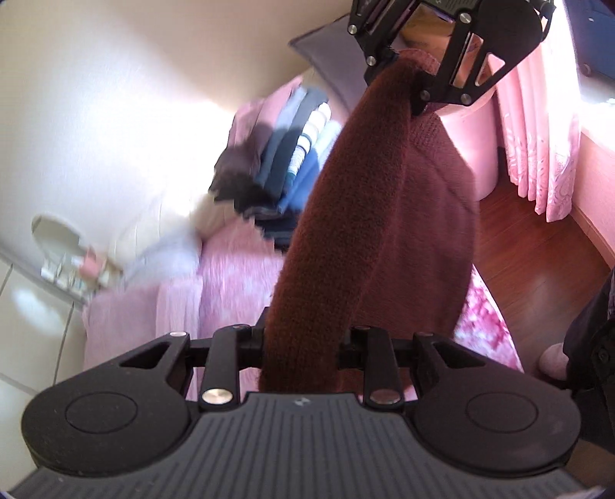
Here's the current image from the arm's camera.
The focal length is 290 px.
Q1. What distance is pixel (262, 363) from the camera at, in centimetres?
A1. approx. 10.1 centimetres

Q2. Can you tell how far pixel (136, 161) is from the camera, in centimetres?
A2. approx. 128.3 centimetres

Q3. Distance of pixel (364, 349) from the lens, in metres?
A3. approx. 0.094 metres

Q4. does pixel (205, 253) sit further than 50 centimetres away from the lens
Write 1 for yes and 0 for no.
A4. 1

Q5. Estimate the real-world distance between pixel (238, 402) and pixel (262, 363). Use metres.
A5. approx. 0.040 metres

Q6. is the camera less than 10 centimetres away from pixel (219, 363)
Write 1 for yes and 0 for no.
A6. 1

